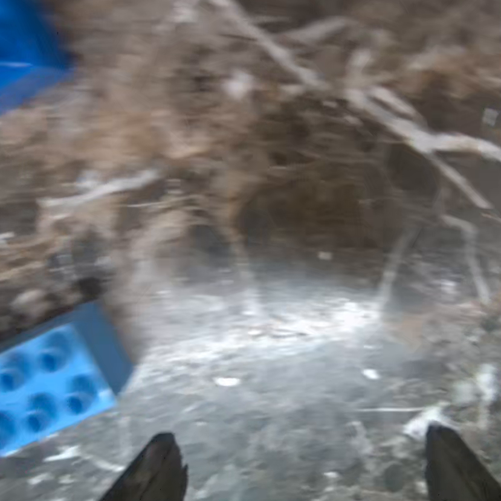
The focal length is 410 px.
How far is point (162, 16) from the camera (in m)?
0.13
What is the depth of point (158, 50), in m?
0.14
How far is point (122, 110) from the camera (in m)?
0.14
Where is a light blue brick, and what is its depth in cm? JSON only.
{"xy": [58, 372], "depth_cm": 13.6}
